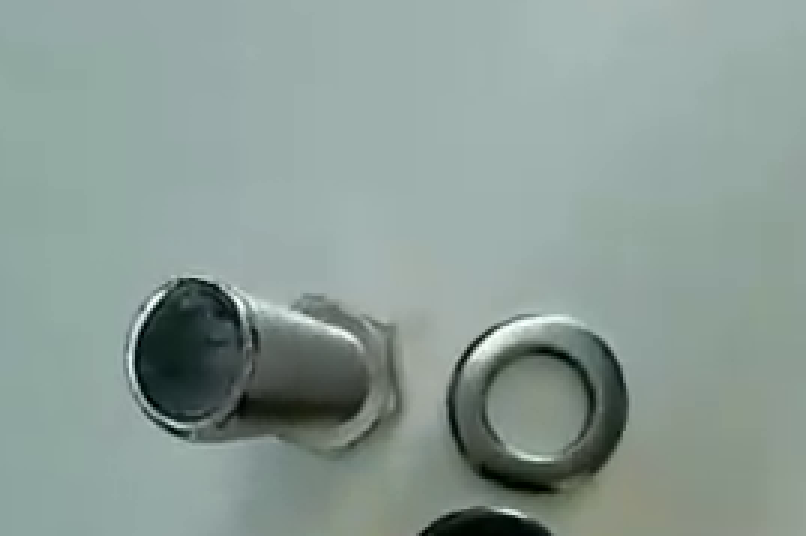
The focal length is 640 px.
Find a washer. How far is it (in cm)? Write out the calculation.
Position in the image: (555, 333)
Opposite edges: (447, 402), (627, 402)
Apparent size = 627 - 447 = 180 px
Actual size ≈ 3.7 cm
Depth = focal length × actual size / apparent size = 640 × 3.7 / 180 = 13.2 cm
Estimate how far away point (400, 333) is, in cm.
13.3
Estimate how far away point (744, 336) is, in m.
0.13
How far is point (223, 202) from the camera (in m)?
0.14
